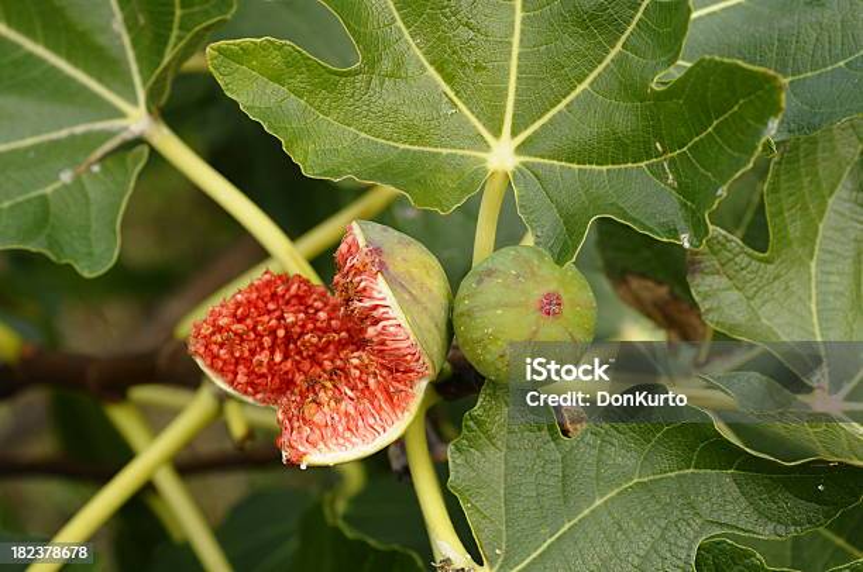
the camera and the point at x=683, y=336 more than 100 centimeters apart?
no

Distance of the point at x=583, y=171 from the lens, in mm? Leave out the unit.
479

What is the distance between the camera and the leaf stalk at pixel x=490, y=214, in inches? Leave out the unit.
19.0

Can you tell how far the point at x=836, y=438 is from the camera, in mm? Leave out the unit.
462

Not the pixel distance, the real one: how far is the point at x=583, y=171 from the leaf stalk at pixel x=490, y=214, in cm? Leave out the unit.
2.7

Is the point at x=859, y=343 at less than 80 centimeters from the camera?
yes

